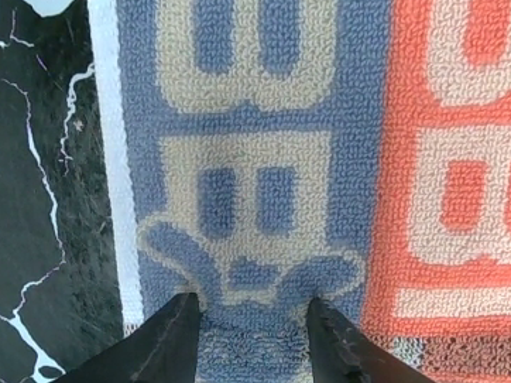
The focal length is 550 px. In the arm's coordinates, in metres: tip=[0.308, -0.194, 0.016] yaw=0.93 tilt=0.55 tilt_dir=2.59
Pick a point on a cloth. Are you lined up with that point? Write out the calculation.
Cloth: pixel (410, 112)
Spot straight below the gripper: (253, 315)
Offset right in the image: about 0.037 m
Offset up in the image: about 0.055 m
Image right, in the arm's axes = (cos(yaw), sin(yaw)) = (cos(0.93), sin(0.93)) = (0.598, 0.802)
Image up, in the arm's axes = (-sin(yaw), cos(yaw)) = (-0.802, 0.598)
Move = offset right * image right + offset up * image up = 0.037 * (0.598, 0.802) + 0.055 * (-0.802, 0.598) = (-0.022, 0.063) m
Target = tip + move = (0.308, -0.194) + (-0.022, 0.063) = (0.286, -0.131) m
Length of the move = sqrt((-0.022)^2 + 0.063^2) = 0.067 m
Lined up (within 0.02 m)? 0.067 >= 0.02, so no
